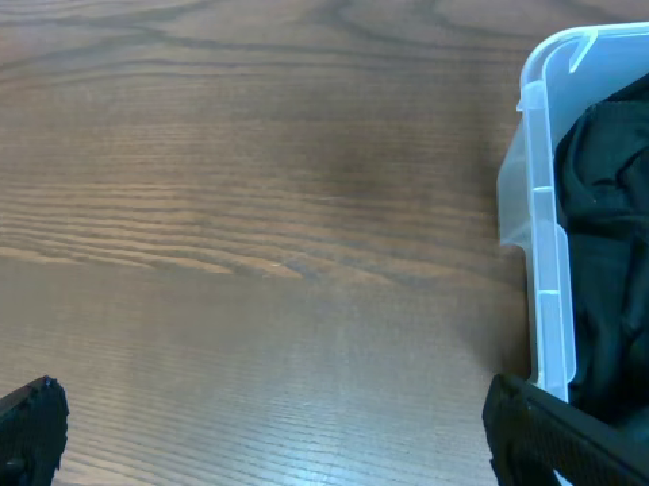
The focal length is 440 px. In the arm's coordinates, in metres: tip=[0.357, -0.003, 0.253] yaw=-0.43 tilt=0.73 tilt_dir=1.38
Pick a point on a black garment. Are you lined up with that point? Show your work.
Black garment: at (623, 159)
Spot straight below the gripper: (334, 367)
Gap right in the image ≈ 0.177 m
Gap up in the image ≈ 0.121 m
Image right, in the arm's axes = (cos(yaw), sin(yaw)) = (cos(-0.43), sin(-0.43)) = (0.909, -0.417)
Image up, in the arm's axes = (-sin(yaw), cos(yaw)) = (0.417, 0.909)
Move = gap right × image right + gap up × image up = 0.177 × (0.909, -0.417) + 0.121 × (0.417, 0.909) = (0.211, 0.036) m
Goal = tip + move = (0.357, -0.003) + (0.211, 0.036) = (0.568, 0.033) m
Distance to move = √(0.211² + 0.036²) = 0.214 m
Lined up (within 0.02 m)? 0.214 ≥ 0.02, so no
